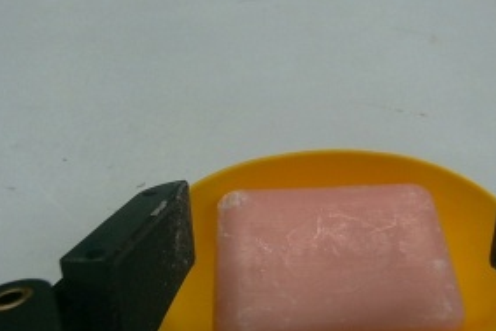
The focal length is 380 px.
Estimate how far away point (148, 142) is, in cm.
20.3
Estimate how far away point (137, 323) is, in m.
0.069
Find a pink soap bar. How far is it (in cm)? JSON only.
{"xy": [333, 272], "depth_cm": 11.5}
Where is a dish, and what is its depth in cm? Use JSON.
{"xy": [321, 167], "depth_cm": 14.0}
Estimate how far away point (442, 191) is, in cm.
14.0
